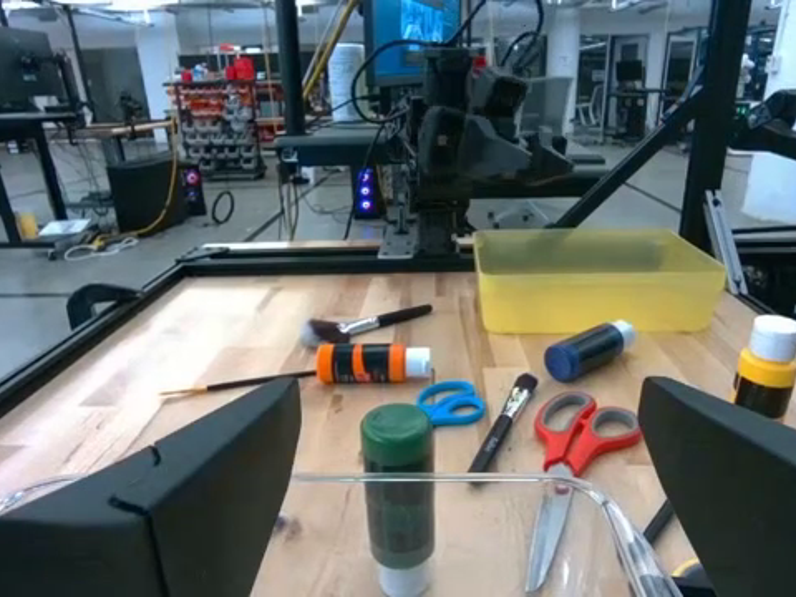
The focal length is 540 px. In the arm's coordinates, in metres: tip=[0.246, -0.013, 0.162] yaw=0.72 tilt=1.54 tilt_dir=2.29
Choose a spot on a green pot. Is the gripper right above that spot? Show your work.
Green pot: at (395, 475)
Where the gripper would land: below the image
Gap right in the image ~ -0.027 m
Gap up in the image ~ 0.102 m
Image right, in the arm's axes = (cos(yaw), sin(yaw)) = (cos(0.72), sin(0.72)) = (0.752, 0.659)
Image up, in the arm's axes = (-sin(yaw), cos(yaw)) = (-0.659, 0.752)
Move = gap right * image right + gap up * image up = -0.027 * (0.752, 0.659) + 0.102 * (-0.659, 0.752) = (-0.088, 0.059) m
New position = tip + move = (0.246, -0.013) + (-0.088, 0.059) = (0.158, 0.046) m
Length of the move = sqrt((-0.088)**2 + 0.059**2) = 0.106 m
Lined up (within 0.02 m)? 0.106 >= 0.02, so no
